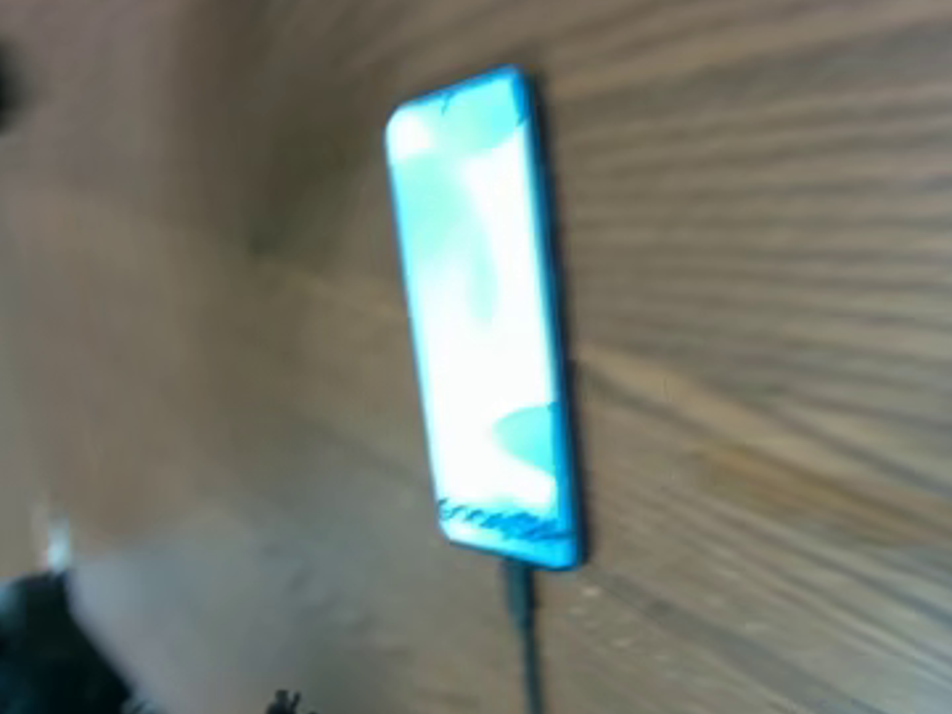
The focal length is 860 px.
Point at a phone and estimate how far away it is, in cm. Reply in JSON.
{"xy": [466, 178], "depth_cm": 27.8}
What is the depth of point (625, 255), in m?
0.250
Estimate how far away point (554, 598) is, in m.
0.308
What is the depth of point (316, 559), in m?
0.439
